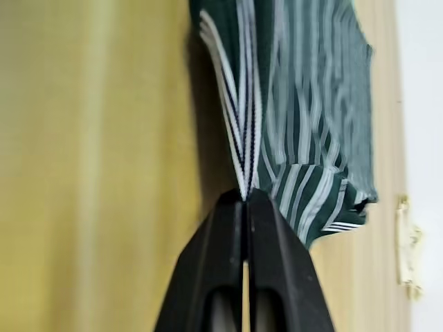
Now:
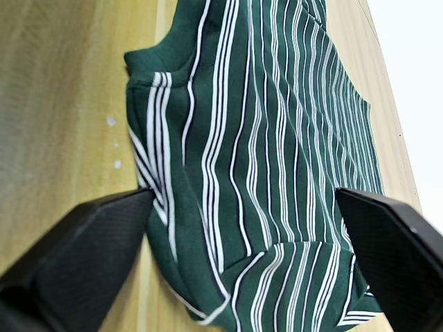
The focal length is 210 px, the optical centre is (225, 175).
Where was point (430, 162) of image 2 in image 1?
[421, 131]
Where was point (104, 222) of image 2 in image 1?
on the gripper
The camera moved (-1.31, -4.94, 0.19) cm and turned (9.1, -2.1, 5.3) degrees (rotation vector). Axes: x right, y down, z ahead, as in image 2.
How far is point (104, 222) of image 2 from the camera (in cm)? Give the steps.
Match in image 1: it moves with the camera, so can't triangulate
Estimated depth ≈ 6.1 cm
